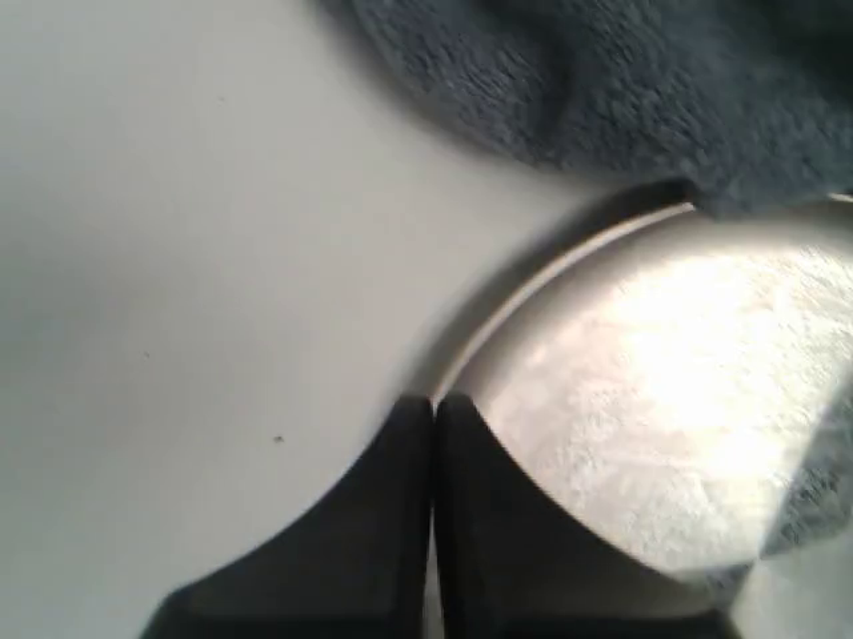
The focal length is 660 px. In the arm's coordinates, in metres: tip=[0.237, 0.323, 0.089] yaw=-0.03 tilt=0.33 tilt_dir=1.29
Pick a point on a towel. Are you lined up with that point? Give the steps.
Towel: at (724, 96)
Spot straight below the gripper: (399, 382)
Gap right in the picture ≈ 0.074 m
Gap up in the picture ≈ 0.081 m
Picture right, in the arm's axes = (cos(yaw), sin(yaw)) = (cos(-0.03), sin(-0.03)) = (1.000, -0.030)
Picture up, in the arm's axes = (-sin(yaw), cos(yaw)) = (0.030, 1.000)
Move = gap right · picture right + gap up · picture up = 0.074 · (1.000, -0.030) + 0.081 · (0.030, 1.000) = (0.076, 0.079) m
New position = tip + move = (0.237, 0.323) + (0.076, 0.079) = (0.313, 0.402) m
Length of the move = √(0.076² + 0.079²) = 0.110 m
Lined up (within 0.02 m)? 0.110 ≥ 0.02, so no
